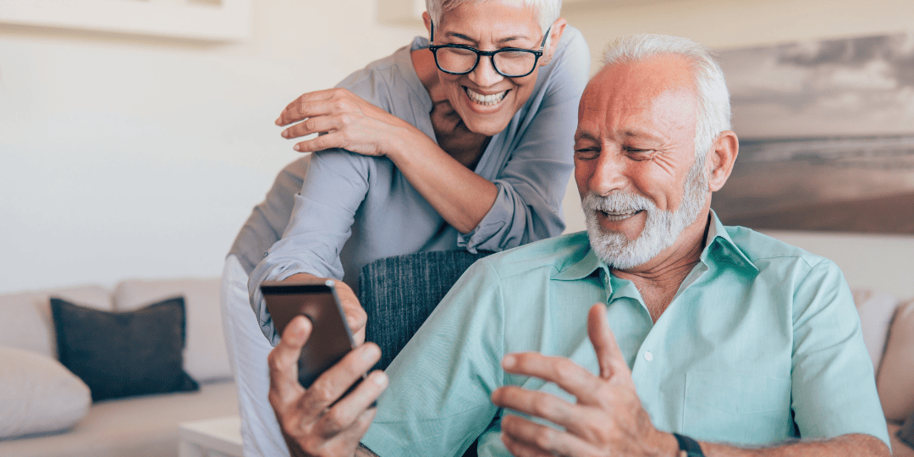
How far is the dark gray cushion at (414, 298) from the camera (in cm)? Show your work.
Edges: (481, 252), (374, 368)
Real span ≈ 32.6 cm
Apparent span = √((481 − 374)² + (368 − 252)²) = 158 px
Focal length ≈ 720 px
Distance = focal length × real span / apparent span = 720 × 32.6 / 158 = 148.6 cm
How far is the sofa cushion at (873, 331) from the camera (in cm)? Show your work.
Edges: (854, 289), (876, 373)
Real span ≈ 40.3 cm
Apparent span = √((876 − 854)² + (373 − 289)²) = 87 px
Distance = focal length × real span / apparent span = 720 × 40.3 / 87 = 333.5 cm
